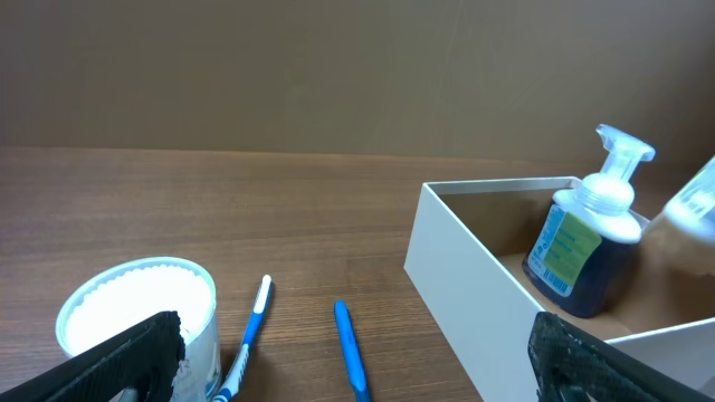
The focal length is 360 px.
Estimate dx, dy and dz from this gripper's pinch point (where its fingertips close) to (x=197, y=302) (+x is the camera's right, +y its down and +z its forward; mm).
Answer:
(-97, 27, 125)

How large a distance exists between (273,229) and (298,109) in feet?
0.783

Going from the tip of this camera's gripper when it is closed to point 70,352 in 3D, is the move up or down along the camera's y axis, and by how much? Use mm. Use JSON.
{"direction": "down", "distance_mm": 42}

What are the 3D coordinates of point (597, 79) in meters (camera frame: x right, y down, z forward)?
(0.432, -0.221, 0.650)

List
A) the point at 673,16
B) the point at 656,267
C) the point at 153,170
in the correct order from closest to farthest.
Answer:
1. the point at 656,267
2. the point at 153,170
3. the point at 673,16

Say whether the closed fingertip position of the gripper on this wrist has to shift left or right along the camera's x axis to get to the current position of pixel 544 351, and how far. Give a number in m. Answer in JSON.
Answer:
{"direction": "right", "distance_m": 0.047}

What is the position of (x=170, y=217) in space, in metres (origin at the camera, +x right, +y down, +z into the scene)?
(-0.219, 0.018, 0.420)

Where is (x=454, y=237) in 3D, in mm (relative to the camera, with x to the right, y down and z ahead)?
(76, 28, 290)

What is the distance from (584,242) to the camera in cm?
32.1

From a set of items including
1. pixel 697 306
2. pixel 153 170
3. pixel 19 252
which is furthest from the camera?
pixel 153 170

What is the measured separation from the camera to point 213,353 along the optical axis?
225mm

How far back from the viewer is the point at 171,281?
9.02 inches

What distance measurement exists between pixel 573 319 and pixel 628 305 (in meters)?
0.050

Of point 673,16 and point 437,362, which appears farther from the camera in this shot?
point 673,16

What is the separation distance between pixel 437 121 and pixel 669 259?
1.324ft

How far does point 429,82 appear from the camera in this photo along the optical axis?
0.595 m

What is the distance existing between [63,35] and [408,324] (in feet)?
1.831

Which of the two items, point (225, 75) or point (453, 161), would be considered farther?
point (453, 161)

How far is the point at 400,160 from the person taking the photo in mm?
640

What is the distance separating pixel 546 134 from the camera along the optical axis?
69.2 cm

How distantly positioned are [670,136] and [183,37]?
0.939m

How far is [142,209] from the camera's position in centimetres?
42.7

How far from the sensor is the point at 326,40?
53.3cm

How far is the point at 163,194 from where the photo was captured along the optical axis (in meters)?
0.458

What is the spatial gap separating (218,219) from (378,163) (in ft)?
0.941

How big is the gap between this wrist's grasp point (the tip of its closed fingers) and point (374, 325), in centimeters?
23.3
